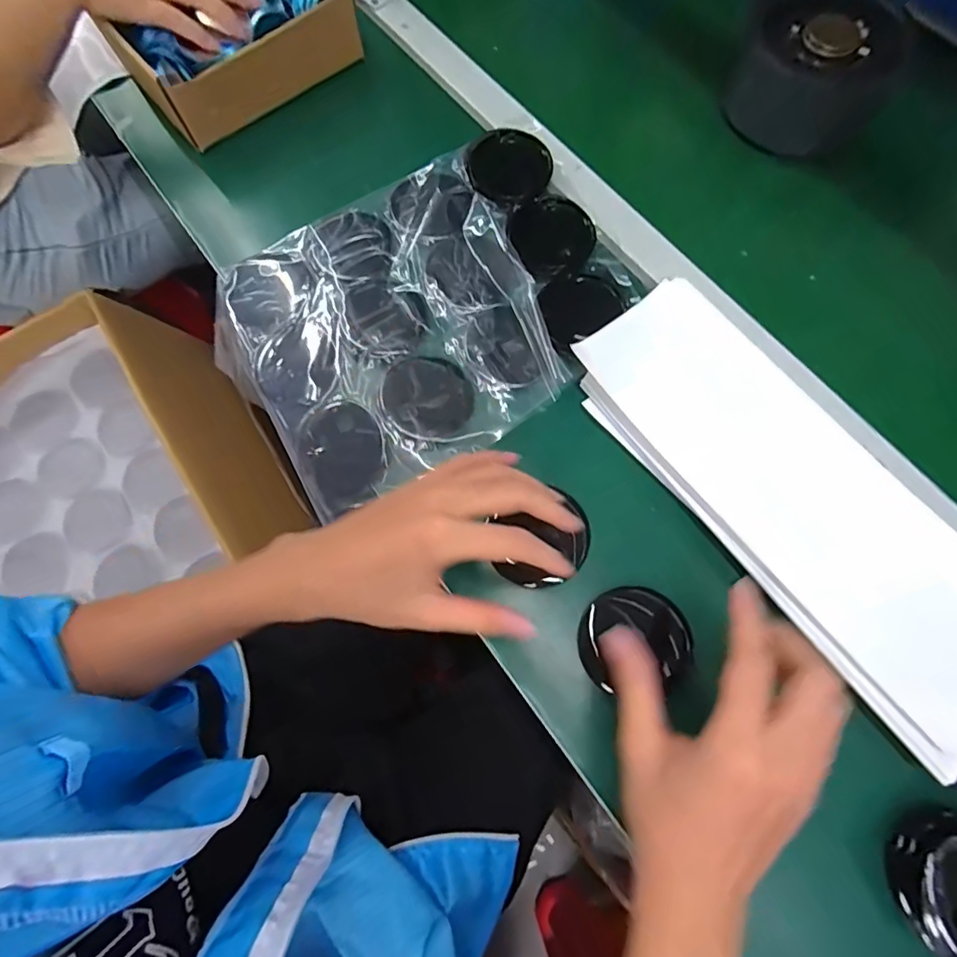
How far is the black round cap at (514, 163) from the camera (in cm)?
48.0
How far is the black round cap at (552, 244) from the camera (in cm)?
45.9
